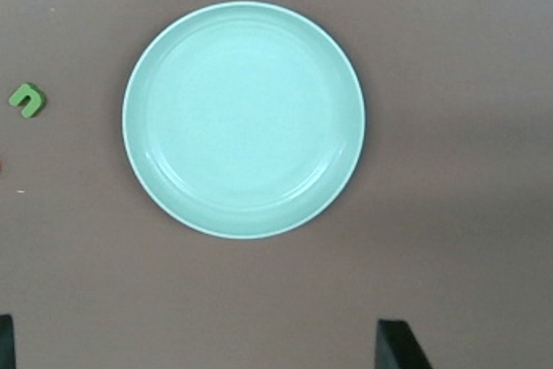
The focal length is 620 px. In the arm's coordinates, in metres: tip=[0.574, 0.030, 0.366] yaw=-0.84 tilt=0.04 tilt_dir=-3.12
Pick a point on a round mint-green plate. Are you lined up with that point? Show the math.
Round mint-green plate: at (242, 99)
Going straight down, the gripper lands at: (235, 116)
Gap right in the image ≈ 0.006 m
Gap up in the image ≈ 0.015 m
Image right, in the arm's axes = (cos(yaw), sin(yaw)) = (cos(-0.84), sin(-0.84)) = (0.667, -0.745)
Image up, in the arm's axes = (-sin(yaw), cos(yaw)) = (0.745, 0.667)
Move = gap right × image right + gap up × image up = 0.006 × (0.667, -0.745) + 0.015 × (0.745, 0.667) = (0.015, 0.006) m
Goal = tip + move = (0.574, 0.030) + (0.015, 0.006) = (0.589, 0.036) m
Length of the move = √(0.015² + 0.006²) = 0.016 m
Lined up (within 0.02 m)? 0.016 < 0.02, so yes
